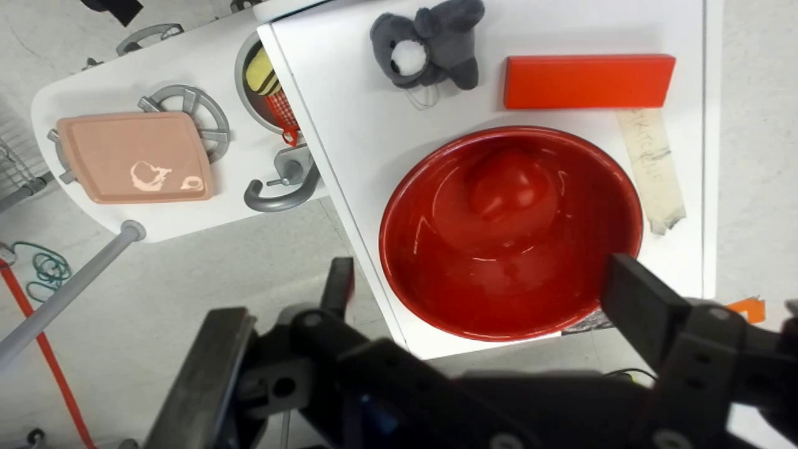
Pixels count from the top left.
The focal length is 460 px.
How broad is the red bowl, in centimetres? Round it. 16 cm
Between the red rectangular block and the red bowl, what's closest to the camera? The red rectangular block
What's the z-distance of the grey plush toy from the camera, in centimetres? Round it. 24 cm
